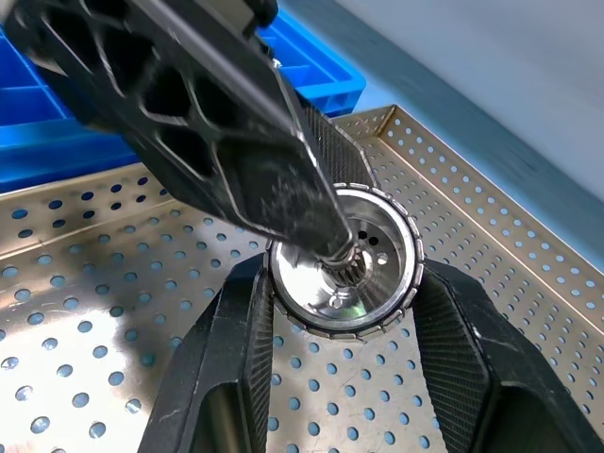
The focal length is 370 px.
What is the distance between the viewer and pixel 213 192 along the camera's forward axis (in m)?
0.069

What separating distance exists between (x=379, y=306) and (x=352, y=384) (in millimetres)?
139

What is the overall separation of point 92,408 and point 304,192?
0.473 feet

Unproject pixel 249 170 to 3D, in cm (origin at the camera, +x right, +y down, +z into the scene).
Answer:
(-0.9, -1.0, 6.6)

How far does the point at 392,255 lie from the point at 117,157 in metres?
0.166

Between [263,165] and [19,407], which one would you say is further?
[19,407]

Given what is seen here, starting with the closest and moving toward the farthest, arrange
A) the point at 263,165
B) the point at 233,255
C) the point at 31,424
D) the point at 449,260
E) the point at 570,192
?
the point at 263,165 → the point at 31,424 → the point at 233,255 → the point at 449,260 → the point at 570,192

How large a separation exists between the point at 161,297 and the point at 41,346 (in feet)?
0.181

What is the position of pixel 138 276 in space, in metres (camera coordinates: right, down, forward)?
(-0.085, 0.025, 0.196)

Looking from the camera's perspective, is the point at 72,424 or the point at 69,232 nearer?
the point at 72,424

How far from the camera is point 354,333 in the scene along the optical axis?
0.261ft

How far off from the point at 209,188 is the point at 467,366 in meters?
0.056

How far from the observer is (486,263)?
0.320 m

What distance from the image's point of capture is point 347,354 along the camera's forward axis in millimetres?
212

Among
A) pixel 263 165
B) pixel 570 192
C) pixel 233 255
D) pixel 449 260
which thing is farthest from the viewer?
pixel 570 192

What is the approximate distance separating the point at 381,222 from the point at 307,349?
0.134 meters

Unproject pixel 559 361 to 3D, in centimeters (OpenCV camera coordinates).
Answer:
(19.3, 9.8, 27.2)

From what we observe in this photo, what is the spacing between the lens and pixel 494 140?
0.494 m

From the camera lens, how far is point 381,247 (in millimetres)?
86

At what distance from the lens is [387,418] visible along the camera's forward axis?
19.5cm

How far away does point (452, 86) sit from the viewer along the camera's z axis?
1.876 feet

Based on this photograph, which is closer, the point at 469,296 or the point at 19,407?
the point at 469,296

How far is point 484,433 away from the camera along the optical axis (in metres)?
0.061
